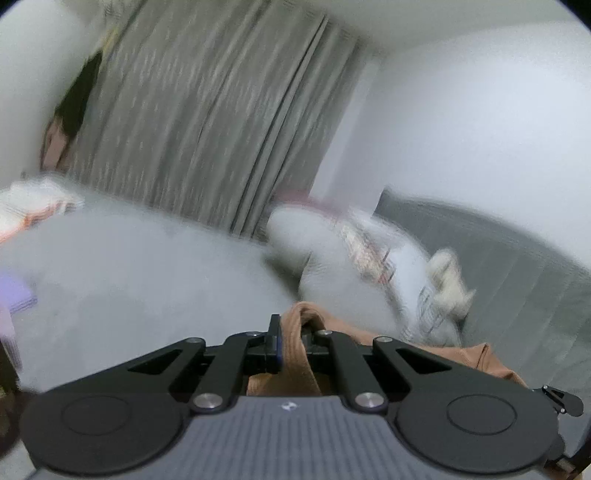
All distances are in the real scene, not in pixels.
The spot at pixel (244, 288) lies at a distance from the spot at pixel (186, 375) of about 90 centimetres.
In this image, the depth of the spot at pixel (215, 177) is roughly 228 centimetres.
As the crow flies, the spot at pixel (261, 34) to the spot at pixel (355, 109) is 122 centimetres.
